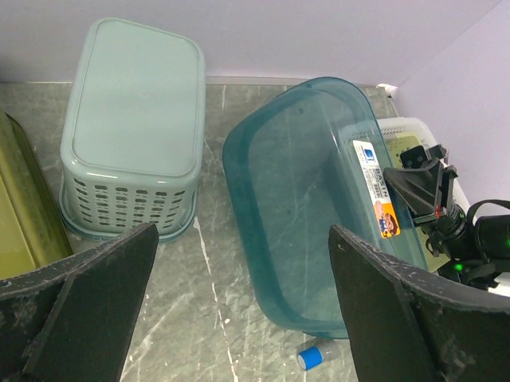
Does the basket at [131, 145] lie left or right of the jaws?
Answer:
Left
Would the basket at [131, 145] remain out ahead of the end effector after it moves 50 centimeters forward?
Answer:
No
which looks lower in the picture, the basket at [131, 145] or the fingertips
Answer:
The fingertips
